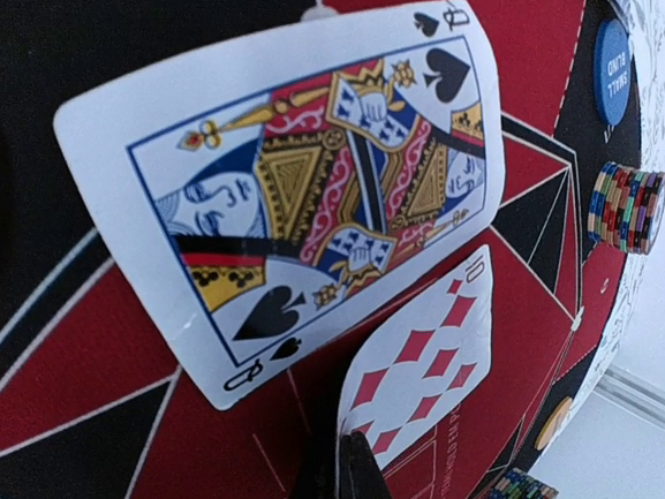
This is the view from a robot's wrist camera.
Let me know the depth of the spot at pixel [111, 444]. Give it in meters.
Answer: 0.060 m.
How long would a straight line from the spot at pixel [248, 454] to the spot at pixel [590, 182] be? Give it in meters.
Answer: 0.164 m.
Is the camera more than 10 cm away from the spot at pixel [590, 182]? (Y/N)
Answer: Y.
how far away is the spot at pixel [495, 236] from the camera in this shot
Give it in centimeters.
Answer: 10.7 cm.
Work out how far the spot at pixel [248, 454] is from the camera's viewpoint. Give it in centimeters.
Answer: 8.0 cm.
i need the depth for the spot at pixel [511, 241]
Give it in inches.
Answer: 4.5 in.
